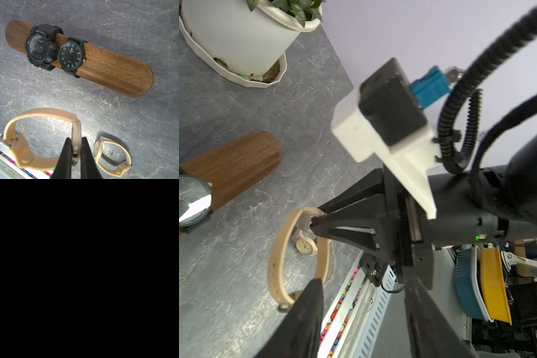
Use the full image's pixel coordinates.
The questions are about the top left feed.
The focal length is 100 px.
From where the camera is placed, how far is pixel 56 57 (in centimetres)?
15.4

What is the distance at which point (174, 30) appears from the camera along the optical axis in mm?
232

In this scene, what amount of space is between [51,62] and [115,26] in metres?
0.173

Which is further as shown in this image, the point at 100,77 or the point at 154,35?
the point at 154,35

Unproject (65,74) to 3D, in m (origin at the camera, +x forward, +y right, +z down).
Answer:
(0.239, -0.059, -0.034)

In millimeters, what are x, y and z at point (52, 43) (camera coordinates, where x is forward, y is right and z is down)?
(140, -55, -64)

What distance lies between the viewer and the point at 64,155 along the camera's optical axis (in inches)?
2.91

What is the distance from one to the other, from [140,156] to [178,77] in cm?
16.9

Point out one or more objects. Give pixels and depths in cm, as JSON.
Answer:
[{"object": "veined grey table", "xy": [147, 124], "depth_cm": 23.2}, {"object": "black analog watch", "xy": [70, 57], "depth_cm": 14.4}, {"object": "cream watch", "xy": [97, 148], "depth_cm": 21.5}, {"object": "chunky black digital watch", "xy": [38, 49], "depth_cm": 14.3}, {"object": "stand", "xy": [113, 72], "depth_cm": 15.2}, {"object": "grey tabletop", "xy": [163, 124], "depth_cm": 23.1}]

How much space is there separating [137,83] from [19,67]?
275 mm

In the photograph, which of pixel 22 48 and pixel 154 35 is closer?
pixel 22 48

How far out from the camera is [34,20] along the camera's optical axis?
0.245 metres

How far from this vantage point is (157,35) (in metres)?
0.233

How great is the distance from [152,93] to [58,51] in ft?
0.673

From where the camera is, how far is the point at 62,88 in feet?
0.786

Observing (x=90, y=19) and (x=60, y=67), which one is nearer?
(x=60, y=67)

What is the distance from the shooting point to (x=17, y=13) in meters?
0.248

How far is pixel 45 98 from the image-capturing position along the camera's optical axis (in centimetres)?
24.1
